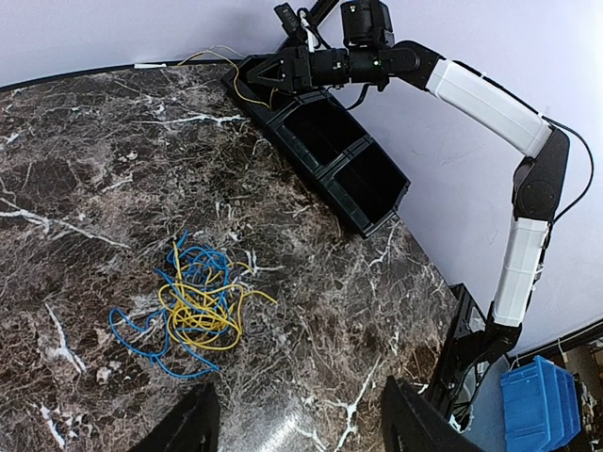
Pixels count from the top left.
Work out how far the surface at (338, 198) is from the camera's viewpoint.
In this image, the depth of the surface at (338, 198) is roughly 49.8 centimeters.
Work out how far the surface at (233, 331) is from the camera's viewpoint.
In this image, the depth of the surface at (233, 331) is roughly 33.0 centimeters.
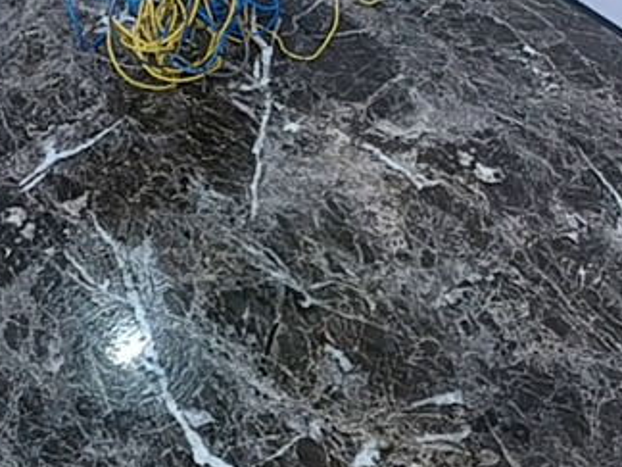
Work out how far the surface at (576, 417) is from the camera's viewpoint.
In this image, the depth of the surface at (576, 417) is roughly 27.1 centimeters.
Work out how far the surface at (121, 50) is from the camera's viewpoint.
In this image, the depth of the surface at (121, 50) is roughly 40.3 centimeters.
